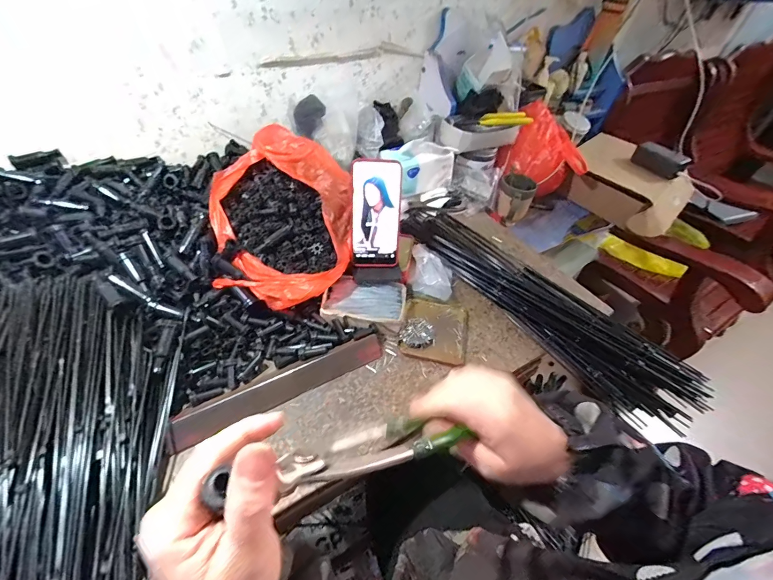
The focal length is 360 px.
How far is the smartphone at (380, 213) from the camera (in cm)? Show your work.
Opposite edges: (377, 159), (377, 266)
Real span parallel to the image plane ≈ 16.8 cm
Span in pixels = 266 - 159 = 107 px
Distance from the camera = focal length · real span / span in pixels = 360 · 16.8 / 107 = 56.5 cm
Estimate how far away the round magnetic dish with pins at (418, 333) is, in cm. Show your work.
Opposite edges: (398, 334), (434, 334)
Real span parallel to the image plane ≈ 5.6 cm
Span in pixels = 434 - 398 = 36 px
Distance from the camera = focal length · real span / span in pixels = 360 · 5.6 / 36 = 56.0 cm
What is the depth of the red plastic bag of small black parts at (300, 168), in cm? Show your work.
Opposite edges: (279, 124), (279, 310)
Real span parallel to the image plane ≈ 29.1 cm
Span in pixels = 310 - 124 = 186 px
Distance from the camera = focal length · real span / span in pixels = 360 · 29.1 / 186 = 56.3 cm
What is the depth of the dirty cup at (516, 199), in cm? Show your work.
Opposite edges: (510, 172), (510, 225)
Real span parallel to the image plane ≈ 12.9 cm
Span in pixels = 225 - 172 = 53 px
Distance from the camera = focal length · real span / span in pixels = 360 · 12.9 / 53 = 87.6 cm
